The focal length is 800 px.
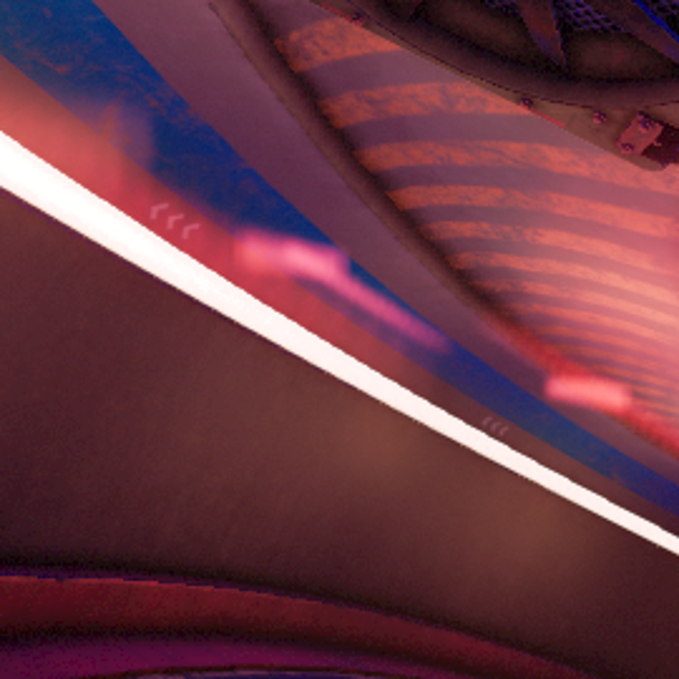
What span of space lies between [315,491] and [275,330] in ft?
18.8

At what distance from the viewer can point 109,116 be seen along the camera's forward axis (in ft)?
45.2

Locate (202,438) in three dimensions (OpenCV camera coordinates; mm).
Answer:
(-3227, 2449, 20651)

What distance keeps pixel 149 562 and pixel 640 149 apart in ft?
54.1

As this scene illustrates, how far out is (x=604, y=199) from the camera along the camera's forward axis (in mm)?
12965

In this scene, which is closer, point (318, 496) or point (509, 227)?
point (509, 227)

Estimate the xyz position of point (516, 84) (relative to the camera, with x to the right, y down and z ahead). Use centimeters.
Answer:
(197, -280, 862)

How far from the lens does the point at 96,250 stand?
15.8m

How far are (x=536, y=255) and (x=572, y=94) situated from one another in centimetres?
978

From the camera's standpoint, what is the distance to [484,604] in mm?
31431

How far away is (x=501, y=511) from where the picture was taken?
102 feet

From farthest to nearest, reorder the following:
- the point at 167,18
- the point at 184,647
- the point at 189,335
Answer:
the point at 184,647 → the point at 189,335 → the point at 167,18

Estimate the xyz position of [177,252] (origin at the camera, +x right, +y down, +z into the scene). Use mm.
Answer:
(-3348, -1874, 18049)

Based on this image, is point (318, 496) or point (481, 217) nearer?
point (481, 217)

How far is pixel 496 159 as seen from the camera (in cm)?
1381

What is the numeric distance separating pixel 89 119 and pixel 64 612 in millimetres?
10538

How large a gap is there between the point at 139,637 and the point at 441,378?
11.7 meters

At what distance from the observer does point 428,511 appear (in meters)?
28.7

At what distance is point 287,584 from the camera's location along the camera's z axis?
25.1 meters

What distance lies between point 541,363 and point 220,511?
10887mm

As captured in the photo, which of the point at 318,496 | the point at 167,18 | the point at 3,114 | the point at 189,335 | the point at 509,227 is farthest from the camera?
the point at 318,496

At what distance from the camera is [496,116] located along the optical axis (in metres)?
12.2

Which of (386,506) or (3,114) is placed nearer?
(3,114)
